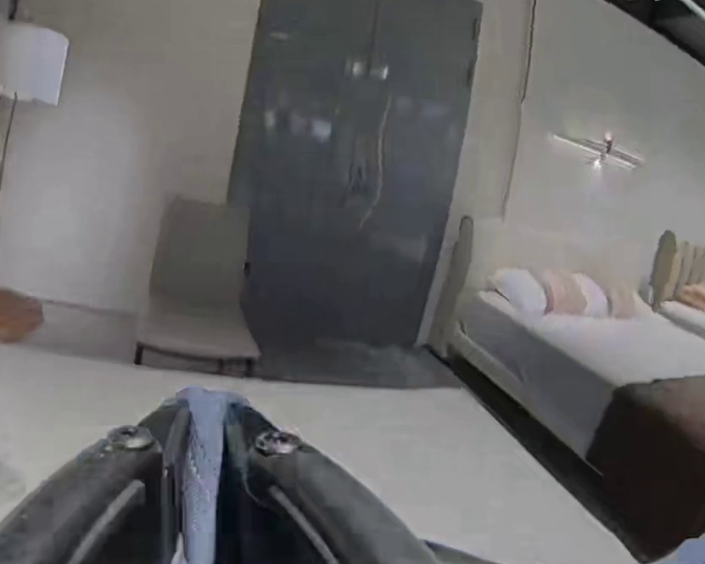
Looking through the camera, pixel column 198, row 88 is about 237 centimetres away.
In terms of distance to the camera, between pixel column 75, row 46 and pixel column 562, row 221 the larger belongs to pixel column 562, row 221.
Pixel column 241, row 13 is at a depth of 233 centimetres.
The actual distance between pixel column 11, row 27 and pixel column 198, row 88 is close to 115 centimetres.
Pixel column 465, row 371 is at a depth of 307 centimetres.
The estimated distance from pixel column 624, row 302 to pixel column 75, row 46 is 389 centimetres.
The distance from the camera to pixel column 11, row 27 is 132 centimetres.
